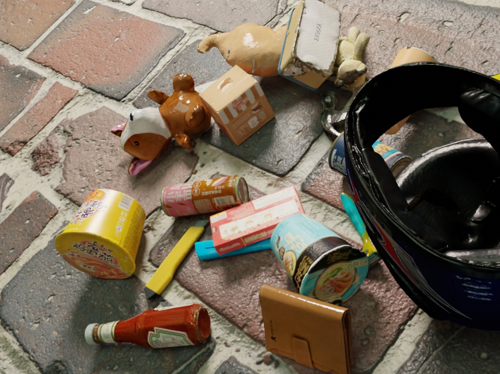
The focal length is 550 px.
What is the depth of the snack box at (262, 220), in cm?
89.4
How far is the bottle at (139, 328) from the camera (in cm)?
85.6
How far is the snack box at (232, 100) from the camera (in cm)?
102.4
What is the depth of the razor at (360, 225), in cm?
82.9
